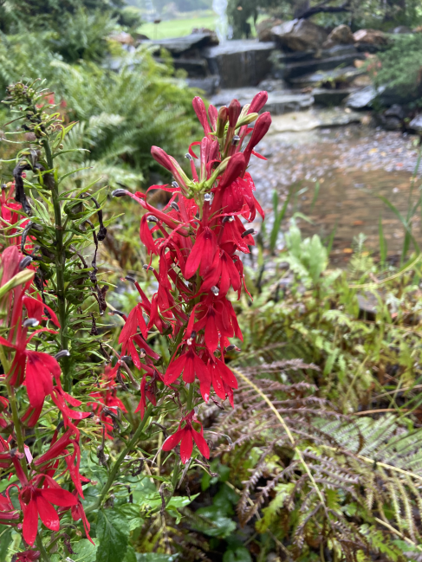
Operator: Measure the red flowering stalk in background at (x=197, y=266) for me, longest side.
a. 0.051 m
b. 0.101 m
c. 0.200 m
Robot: c. 0.200 m
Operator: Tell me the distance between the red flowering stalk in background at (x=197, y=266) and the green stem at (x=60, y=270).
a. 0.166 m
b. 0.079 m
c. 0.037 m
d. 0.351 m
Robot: b. 0.079 m
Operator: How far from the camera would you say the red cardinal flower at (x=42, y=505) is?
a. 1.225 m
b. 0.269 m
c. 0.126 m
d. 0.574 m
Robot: b. 0.269 m
